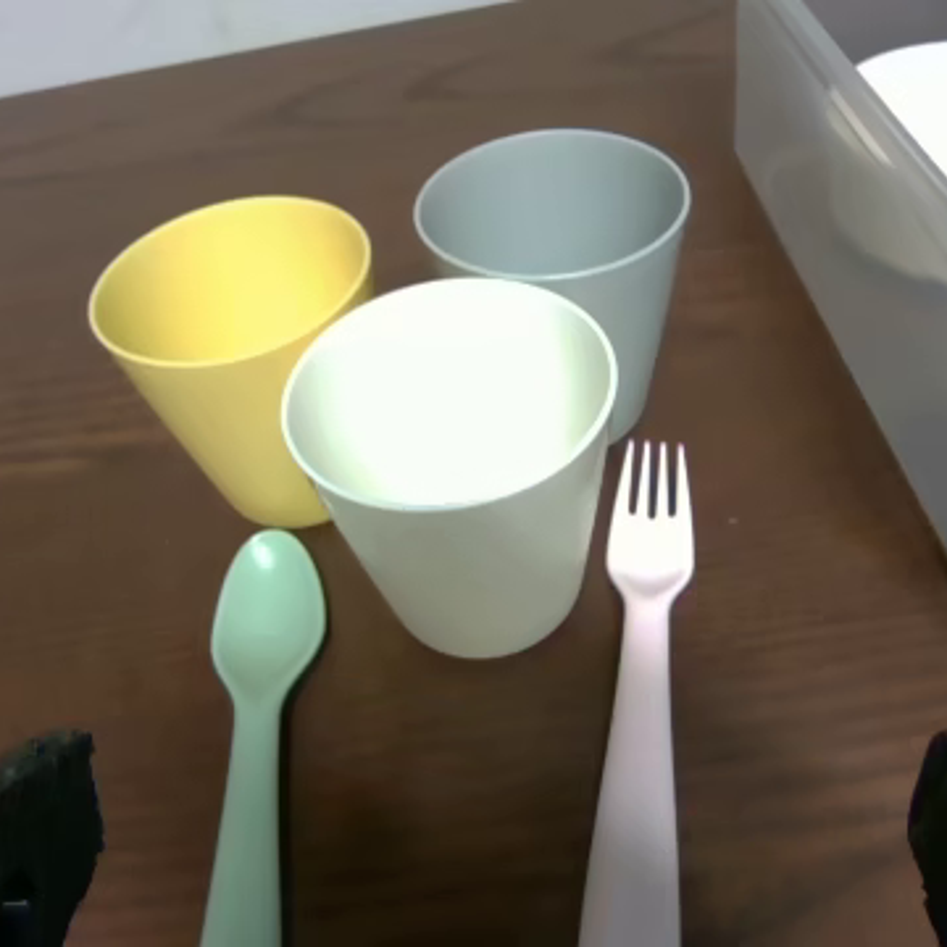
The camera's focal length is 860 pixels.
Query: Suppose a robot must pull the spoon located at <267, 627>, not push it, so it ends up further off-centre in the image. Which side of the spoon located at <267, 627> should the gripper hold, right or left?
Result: left
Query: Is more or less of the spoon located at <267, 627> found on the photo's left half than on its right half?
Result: more
